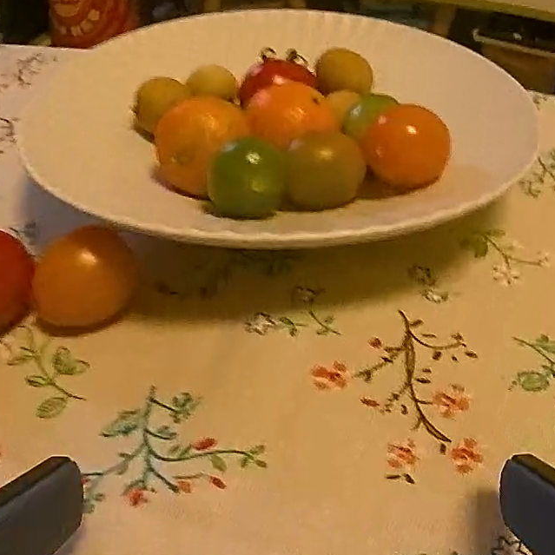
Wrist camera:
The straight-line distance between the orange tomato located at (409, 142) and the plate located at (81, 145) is 12.6 cm.
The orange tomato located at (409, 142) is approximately 2.9 cm in width.
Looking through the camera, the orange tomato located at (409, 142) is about 21.3 cm away.
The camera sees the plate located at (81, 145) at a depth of 24.0 cm.
